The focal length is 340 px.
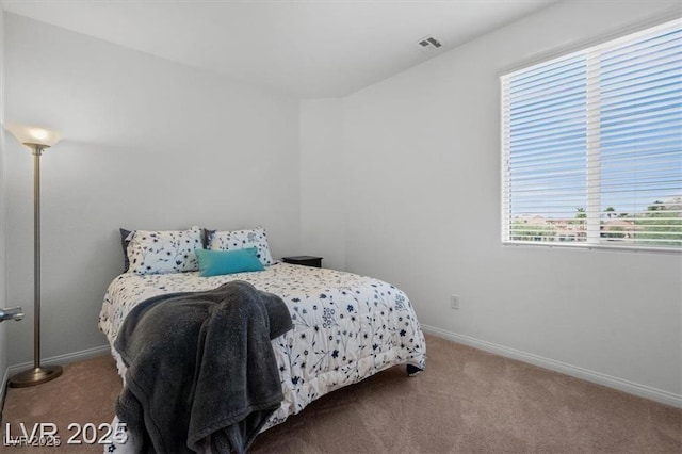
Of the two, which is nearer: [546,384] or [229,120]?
[546,384]

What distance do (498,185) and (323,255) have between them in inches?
87.4

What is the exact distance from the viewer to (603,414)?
1.88 meters

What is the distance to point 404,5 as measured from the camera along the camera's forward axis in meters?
2.43

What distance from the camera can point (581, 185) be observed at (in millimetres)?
2365

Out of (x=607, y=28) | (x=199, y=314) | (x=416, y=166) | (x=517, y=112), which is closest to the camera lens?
(x=199, y=314)

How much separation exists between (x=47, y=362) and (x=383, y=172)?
3.38 m

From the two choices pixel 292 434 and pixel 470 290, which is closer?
pixel 292 434

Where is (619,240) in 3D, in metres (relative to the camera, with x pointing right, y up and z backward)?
(1.82, -0.09, -2.19)

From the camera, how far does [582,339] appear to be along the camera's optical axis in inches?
91.0

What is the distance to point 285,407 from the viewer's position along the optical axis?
1659 millimetres

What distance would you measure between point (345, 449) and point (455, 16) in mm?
2938

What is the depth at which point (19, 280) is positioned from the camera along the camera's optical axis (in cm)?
249

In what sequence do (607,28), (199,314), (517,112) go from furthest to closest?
(517,112)
(607,28)
(199,314)

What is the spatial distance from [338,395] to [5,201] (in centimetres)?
271

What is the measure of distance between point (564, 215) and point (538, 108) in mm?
841

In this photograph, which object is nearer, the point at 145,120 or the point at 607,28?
the point at 607,28

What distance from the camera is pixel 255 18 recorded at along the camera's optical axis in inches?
101

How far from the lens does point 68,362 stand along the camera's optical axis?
2643 mm

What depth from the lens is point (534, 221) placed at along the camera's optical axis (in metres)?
2.62

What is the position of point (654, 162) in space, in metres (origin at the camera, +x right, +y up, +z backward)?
(1.91, 0.39, -2.05)

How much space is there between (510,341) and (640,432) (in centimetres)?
98

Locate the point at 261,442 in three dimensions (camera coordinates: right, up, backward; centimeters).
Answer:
(-39, -106, -165)
